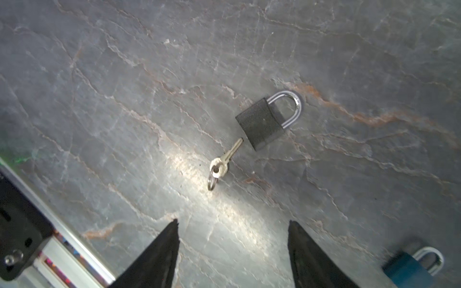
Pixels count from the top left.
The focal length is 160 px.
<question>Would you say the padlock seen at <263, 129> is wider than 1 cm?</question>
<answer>yes</answer>
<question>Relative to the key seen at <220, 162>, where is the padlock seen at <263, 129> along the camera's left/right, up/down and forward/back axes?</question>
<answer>right by 3.6 cm, up by 2.7 cm, back by 1.8 cm</answer>
